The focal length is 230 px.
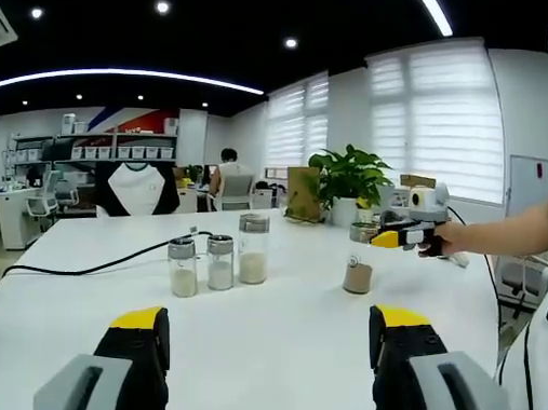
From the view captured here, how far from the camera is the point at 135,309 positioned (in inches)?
10.30

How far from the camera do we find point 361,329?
263 millimetres

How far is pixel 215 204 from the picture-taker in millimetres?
2793

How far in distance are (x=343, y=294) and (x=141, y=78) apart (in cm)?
503.8

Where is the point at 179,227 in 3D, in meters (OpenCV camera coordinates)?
(-0.343, 0.080, 0.777)

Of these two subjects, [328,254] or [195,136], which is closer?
[328,254]

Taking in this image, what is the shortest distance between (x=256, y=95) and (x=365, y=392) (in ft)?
16.756

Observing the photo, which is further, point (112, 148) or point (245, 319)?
point (112, 148)

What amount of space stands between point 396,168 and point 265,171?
2672 millimetres

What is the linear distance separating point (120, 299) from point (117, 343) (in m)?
0.291

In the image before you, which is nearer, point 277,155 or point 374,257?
point 374,257

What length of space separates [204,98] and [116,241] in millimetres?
5237

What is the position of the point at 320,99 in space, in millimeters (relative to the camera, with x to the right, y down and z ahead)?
(724, -1639, 3214)

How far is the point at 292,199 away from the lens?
42.44 inches

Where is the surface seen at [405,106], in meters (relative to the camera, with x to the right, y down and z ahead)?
(1.510, -1.138, 2.105)

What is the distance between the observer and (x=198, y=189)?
2.851m

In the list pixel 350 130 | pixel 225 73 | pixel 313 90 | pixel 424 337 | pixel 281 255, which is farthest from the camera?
pixel 225 73

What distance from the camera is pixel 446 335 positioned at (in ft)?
0.703

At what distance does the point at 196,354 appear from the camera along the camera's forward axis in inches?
7.94

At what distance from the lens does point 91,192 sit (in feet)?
11.567

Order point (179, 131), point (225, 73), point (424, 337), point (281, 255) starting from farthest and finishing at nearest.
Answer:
point (179, 131)
point (225, 73)
point (281, 255)
point (424, 337)

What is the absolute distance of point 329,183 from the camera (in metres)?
0.973

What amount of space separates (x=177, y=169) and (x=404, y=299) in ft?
9.531
